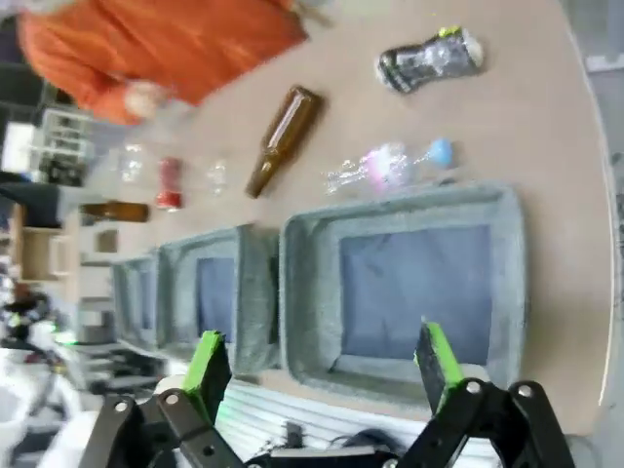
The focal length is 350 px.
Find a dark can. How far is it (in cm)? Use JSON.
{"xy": [429, 58], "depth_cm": 37.2}
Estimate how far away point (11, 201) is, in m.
1.837
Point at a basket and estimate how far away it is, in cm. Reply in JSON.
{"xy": [302, 293], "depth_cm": 47.4}
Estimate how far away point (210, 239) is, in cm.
58.6
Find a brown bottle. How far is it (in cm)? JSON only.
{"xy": [284, 138], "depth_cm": 52.5}
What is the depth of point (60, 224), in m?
2.161
